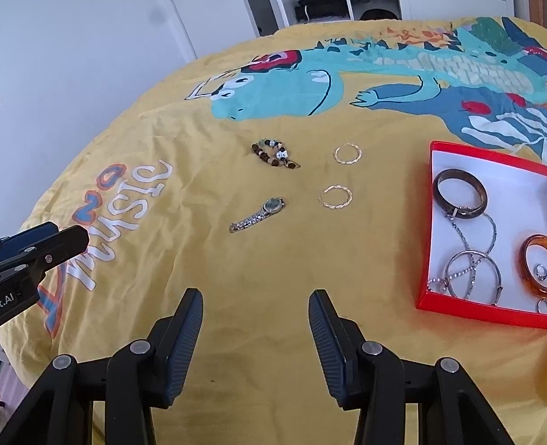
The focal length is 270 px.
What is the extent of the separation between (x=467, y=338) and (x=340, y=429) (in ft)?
0.439

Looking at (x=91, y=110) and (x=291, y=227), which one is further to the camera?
(x=91, y=110)

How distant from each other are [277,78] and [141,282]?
57.2 cm

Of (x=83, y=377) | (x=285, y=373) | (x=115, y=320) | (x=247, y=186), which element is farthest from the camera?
(x=247, y=186)

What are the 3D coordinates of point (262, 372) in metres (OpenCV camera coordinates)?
(-0.008, 0.131, 0.213)

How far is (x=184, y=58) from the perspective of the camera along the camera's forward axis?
210.9 cm

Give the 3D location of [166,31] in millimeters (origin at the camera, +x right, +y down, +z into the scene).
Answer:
(-910, -1691, 1830)

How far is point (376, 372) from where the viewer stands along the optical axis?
0.218ft

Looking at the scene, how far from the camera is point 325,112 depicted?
459 millimetres

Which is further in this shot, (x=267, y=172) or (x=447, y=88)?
(x=447, y=88)

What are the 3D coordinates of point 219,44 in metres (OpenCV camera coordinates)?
(-0.409, -1.436, 1.826)

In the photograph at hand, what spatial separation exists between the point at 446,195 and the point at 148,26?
95.10 inches

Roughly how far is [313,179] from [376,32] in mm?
850

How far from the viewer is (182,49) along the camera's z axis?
2.034 metres

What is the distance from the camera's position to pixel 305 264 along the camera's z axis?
0.919 ft

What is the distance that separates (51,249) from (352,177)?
332mm

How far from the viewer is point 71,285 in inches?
12.87

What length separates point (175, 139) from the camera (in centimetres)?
54.0

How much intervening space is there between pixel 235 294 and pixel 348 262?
0.121 meters

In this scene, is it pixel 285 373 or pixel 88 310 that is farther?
pixel 88 310

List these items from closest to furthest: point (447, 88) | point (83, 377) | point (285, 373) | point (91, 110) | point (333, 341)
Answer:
point (83, 377), point (333, 341), point (285, 373), point (447, 88), point (91, 110)

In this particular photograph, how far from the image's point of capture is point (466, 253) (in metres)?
0.231

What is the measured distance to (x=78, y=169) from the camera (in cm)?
66.3
